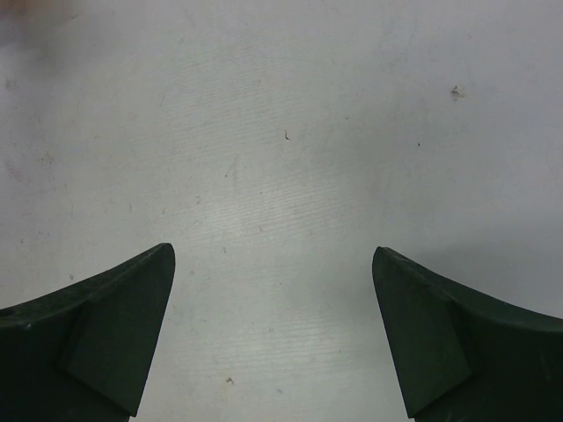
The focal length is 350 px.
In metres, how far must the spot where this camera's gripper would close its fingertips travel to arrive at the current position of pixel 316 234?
0.152

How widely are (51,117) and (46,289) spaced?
0.589ft

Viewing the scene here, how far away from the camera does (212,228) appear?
0.317 meters

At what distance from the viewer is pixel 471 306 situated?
0.082 meters

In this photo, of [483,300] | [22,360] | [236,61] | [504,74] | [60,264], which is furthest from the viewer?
[60,264]

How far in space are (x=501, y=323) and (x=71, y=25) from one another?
0.451m

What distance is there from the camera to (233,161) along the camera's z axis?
317 mm

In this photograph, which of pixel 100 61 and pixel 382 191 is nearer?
pixel 382 191

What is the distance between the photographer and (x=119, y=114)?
0.344 meters

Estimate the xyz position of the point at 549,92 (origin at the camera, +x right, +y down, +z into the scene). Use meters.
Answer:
(0.210, -0.091, 0.267)

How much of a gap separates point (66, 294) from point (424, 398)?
10.2 centimetres

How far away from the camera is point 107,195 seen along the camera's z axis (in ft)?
1.121

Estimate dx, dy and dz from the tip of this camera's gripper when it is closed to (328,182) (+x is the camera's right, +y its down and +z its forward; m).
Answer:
(0.045, -0.042, 0.149)

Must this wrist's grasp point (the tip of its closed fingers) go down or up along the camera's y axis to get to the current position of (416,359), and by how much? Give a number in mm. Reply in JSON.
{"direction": "down", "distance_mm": 26}

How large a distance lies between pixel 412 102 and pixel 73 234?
34.4cm

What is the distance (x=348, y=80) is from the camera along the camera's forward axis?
0.982 ft

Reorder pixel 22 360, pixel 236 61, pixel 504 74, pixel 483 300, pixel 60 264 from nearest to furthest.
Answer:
1. pixel 22 360
2. pixel 483 300
3. pixel 504 74
4. pixel 236 61
5. pixel 60 264

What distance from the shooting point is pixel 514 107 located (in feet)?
0.890

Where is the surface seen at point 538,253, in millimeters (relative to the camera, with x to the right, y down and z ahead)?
(199, 34, 262)

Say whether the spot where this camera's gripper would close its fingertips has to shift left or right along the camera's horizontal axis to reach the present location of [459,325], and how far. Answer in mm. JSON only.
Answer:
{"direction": "right", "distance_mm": 44}

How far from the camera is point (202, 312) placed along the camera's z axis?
31.5 centimetres

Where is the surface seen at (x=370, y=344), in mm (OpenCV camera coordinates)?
(75, 111, 284)

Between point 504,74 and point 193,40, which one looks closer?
point 504,74

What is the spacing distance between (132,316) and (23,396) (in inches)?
1.65

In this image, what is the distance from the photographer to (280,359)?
29.8cm

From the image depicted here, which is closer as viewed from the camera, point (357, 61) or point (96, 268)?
point (357, 61)

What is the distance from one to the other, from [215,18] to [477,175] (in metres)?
0.274
